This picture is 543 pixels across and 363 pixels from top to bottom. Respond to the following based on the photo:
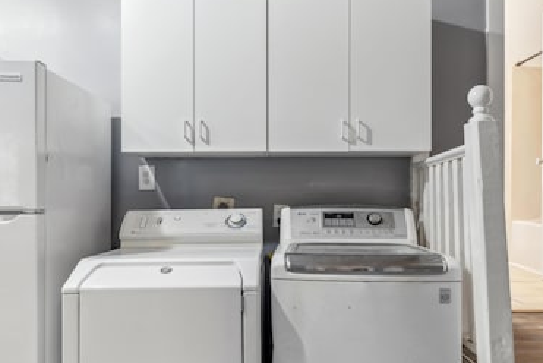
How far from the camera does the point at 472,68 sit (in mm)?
2414

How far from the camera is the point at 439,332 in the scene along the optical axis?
1543 millimetres

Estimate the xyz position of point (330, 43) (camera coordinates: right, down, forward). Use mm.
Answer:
(255, -595, 2090)

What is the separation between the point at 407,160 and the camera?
2.40m

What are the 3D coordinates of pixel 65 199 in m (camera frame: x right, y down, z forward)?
(-0.78, 0.07, 1.81)

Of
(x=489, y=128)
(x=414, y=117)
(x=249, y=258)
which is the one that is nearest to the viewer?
(x=489, y=128)

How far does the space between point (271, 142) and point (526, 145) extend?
3682 millimetres

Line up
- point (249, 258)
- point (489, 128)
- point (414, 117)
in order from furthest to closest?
point (414, 117)
point (249, 258)
point (489, 128)

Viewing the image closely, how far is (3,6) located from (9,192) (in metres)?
1.34

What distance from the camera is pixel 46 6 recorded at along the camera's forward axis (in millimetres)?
2457

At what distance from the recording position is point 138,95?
2097mm

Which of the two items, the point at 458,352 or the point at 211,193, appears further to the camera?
the point at 211,193

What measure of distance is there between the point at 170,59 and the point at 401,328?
1439mm

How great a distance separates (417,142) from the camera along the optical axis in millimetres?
2071

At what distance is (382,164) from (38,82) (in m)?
1.57

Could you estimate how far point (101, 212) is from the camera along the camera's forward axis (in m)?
2.22

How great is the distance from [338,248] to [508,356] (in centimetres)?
68

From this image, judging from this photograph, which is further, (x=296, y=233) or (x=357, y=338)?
(x=296, y=233)

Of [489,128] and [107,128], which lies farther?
[107,128]

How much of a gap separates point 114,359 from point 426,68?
1665mm

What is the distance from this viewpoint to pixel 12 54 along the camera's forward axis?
2456 millimetres

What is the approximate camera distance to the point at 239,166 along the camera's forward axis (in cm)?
242

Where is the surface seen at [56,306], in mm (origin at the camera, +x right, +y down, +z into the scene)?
(-756, 442, 1680)
